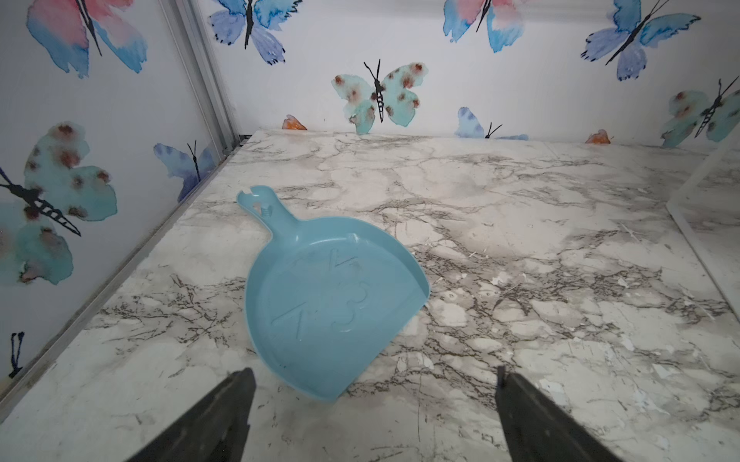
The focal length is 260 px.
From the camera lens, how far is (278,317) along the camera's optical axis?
0.204 meters

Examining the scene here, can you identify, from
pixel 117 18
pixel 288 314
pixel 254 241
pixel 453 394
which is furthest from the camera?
pixel 117 18

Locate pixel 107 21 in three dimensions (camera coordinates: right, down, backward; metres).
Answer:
(-0.303, -0.229, -0.296)

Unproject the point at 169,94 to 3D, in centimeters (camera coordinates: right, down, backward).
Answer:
(-29.9, -19.3, -37.9)

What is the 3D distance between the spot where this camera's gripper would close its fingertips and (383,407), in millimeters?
90

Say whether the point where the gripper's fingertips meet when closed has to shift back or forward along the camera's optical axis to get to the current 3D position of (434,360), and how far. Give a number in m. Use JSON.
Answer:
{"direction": "forward", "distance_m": 0.094}

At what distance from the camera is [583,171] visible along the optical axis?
0.392 m

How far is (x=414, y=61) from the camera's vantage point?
0.398m

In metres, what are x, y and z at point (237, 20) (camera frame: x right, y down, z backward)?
(-0.197, -0.292, -0.375)

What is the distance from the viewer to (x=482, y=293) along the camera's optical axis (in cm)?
23.2

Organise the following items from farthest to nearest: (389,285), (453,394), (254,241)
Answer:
(254,241) → (389,285) → (453,394)

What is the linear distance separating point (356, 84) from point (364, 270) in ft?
1.045

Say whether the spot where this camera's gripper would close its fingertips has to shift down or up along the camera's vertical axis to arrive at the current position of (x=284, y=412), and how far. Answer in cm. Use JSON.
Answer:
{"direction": "down", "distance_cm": 5.5}

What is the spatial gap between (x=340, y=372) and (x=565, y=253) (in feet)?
0.818

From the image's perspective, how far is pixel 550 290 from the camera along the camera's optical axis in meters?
0.236

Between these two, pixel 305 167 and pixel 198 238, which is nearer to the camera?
pixel 198 238

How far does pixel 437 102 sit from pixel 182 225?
0.400 metres

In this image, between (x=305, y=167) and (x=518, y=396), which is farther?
(x=305, y=167)

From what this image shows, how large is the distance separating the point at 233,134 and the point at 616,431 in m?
0.582

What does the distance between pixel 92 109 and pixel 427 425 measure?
43.8cm

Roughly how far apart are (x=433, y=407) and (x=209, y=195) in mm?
323

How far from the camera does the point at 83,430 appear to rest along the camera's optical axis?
155 mm

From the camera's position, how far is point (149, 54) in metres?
0.346

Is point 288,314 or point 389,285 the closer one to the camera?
point 288,314

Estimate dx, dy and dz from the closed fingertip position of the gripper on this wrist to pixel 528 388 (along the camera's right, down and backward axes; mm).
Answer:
(67, 12, -17)

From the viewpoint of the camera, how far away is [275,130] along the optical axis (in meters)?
0.459

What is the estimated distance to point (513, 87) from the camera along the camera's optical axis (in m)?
0.412
